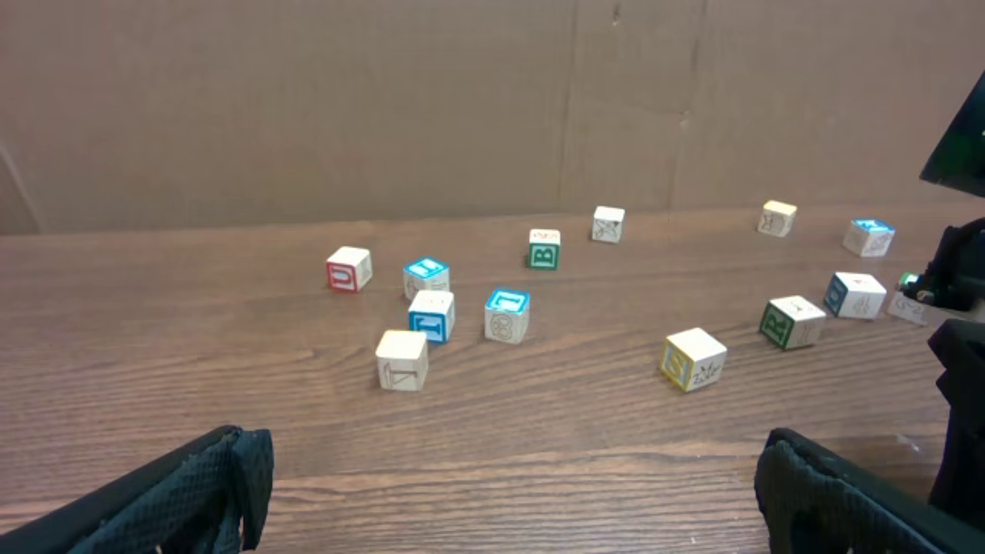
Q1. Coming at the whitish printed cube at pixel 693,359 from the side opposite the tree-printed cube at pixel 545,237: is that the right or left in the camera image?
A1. Right

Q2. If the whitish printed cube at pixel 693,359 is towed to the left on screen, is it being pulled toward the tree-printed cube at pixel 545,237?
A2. Yes

